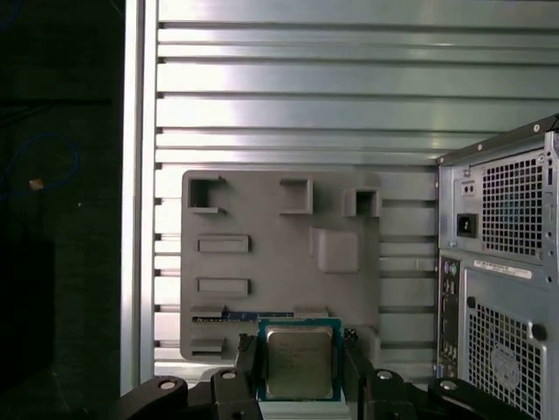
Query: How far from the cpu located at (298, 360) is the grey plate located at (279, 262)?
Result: 23.0 cm or so.
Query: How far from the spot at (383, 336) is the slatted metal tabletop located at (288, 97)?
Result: 28.9 cm or so.
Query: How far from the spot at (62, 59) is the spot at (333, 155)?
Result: 129.9 cm or so.
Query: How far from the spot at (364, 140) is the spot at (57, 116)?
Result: 126.9 cm or so.
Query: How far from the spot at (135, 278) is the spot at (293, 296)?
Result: 17.8 cm or so.
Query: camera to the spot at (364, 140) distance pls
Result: Depth: 39.0 cm.
